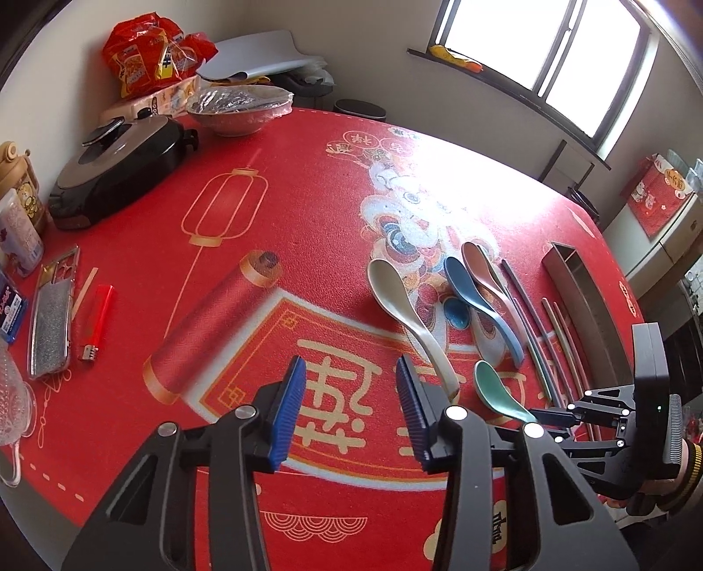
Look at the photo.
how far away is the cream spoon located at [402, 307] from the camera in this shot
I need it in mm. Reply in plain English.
The distance between the lens and the cream spoon located at [402, 307] is 248 millimeters.
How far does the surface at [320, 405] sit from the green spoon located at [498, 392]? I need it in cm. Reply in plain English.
The distance from the green spoon located at [498, 392] to the surface at [320, 405] is 16.2 centimeters.
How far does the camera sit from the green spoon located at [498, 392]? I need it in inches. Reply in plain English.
The distance from the camera to the green spoon located at [498, 392] is 8.4 inches.
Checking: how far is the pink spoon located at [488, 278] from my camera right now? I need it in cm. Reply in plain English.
From the viewpoint of this photo, the pink spoon located at [488, 278] is 29.8 centimeters away.
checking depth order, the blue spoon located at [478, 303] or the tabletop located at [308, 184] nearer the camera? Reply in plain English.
Weighing the blue spoon located at [478, 303] against the tabletop located at [308, 184] for camera distance, the nearer is the blue spoon.
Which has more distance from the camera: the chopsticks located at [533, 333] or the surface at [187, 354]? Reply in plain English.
Of the surface at [187, 354] and the chopsticks located at [533, 333], the one farther from the camera is the chopsticks located at [533, 333].
